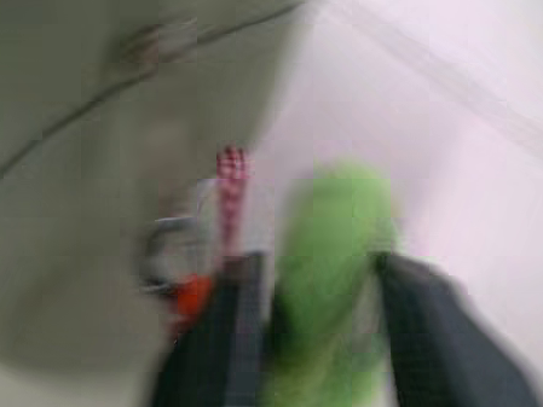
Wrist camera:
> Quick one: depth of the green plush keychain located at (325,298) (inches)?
Approx. 3.3 inches
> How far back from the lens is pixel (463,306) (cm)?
Approx. 7.5 centimetres
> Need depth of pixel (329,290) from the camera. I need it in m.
Approx. 0.085 metres
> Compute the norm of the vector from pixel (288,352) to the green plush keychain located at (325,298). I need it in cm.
Approx. 1.3 centimetres
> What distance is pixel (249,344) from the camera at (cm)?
Approx. 6.7 centimetres
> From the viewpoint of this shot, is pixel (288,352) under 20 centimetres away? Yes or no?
Yes
